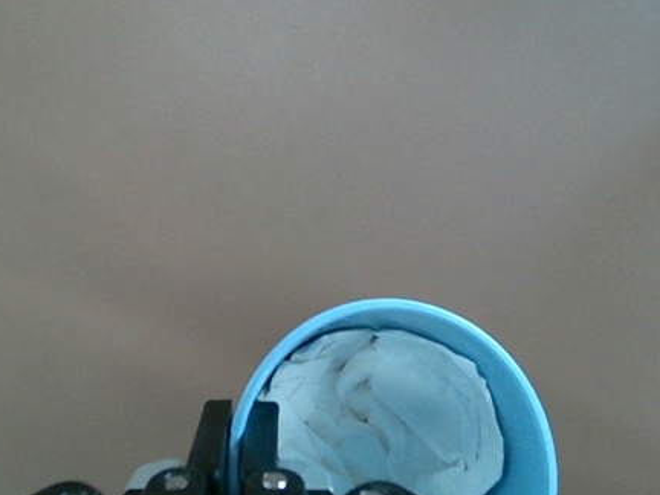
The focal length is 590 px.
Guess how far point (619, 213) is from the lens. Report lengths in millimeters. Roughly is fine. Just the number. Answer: 418
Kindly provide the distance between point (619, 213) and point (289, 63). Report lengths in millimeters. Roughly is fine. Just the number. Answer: 246
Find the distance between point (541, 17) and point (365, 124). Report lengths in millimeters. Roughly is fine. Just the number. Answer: 135
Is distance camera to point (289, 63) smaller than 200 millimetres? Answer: No
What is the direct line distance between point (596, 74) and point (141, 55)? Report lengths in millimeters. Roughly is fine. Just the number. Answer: 306
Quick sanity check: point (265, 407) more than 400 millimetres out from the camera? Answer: No
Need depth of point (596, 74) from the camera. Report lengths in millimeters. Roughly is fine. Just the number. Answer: 402
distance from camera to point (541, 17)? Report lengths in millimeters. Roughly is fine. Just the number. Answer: 395
